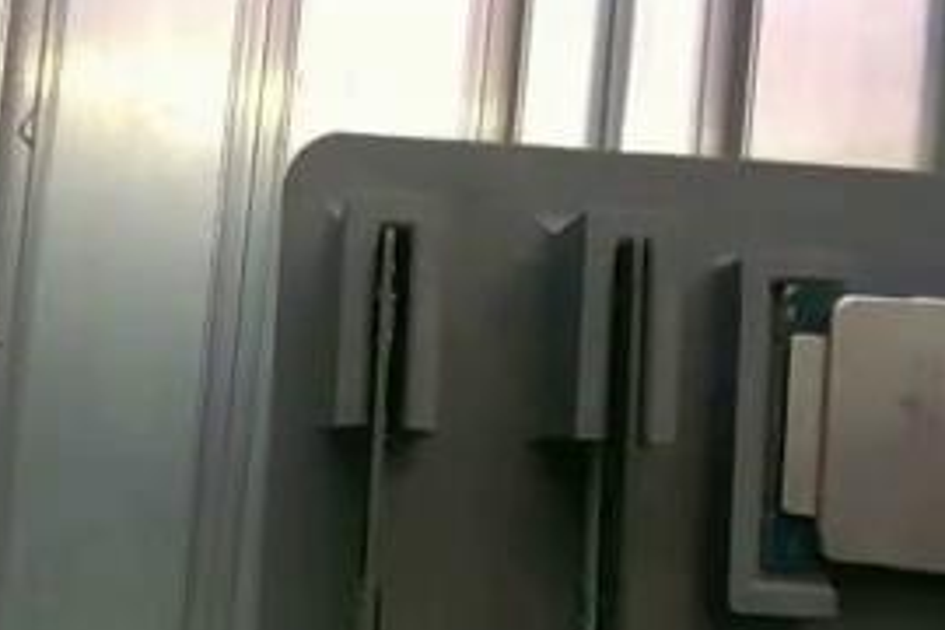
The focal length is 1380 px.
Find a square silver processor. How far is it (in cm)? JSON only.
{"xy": [925, 442], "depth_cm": 21.5}
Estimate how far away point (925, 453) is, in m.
0.215
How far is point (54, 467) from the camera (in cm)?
23.4
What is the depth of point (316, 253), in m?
0.227
